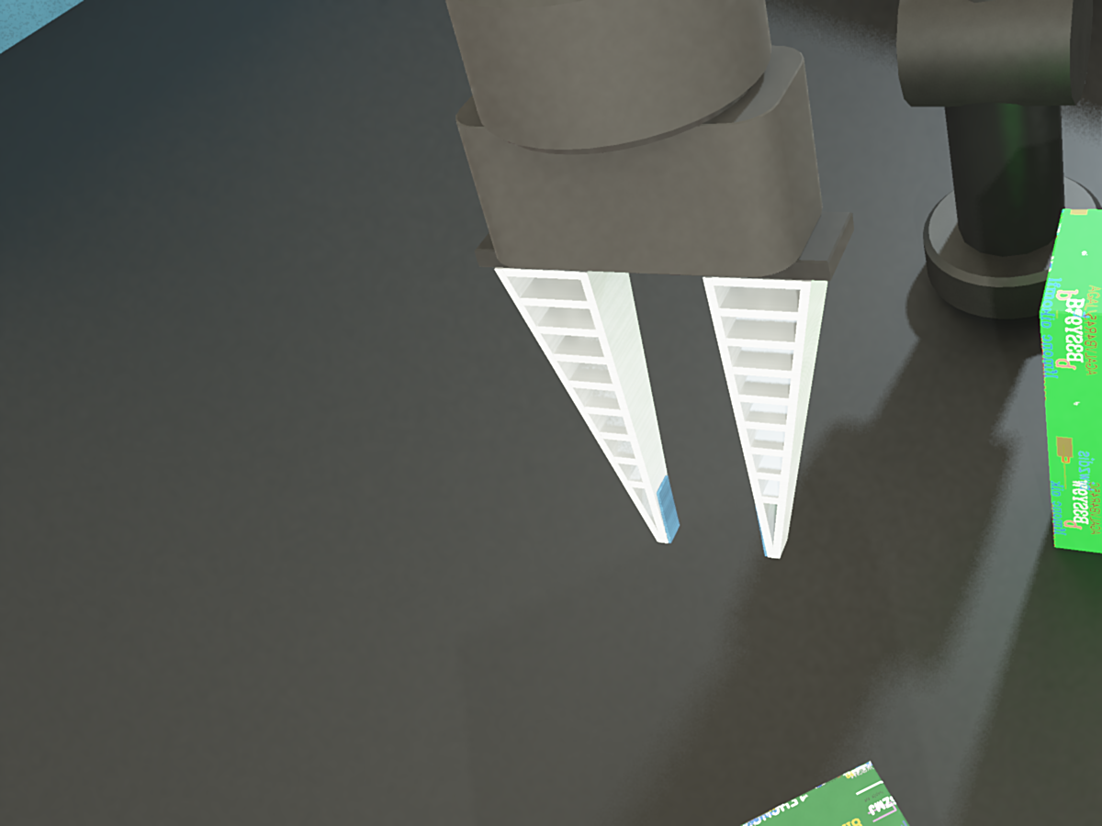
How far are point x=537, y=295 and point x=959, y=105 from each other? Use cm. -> 45.6
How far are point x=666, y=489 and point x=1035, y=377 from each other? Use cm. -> 44.6
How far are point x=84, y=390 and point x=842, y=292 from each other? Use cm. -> 59.0
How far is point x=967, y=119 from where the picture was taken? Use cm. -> 75.4
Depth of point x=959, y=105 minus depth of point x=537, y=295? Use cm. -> 36.9
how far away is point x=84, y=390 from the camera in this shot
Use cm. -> 106.7
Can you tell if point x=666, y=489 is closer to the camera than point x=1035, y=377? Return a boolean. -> true
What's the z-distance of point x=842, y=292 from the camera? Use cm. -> 88.7
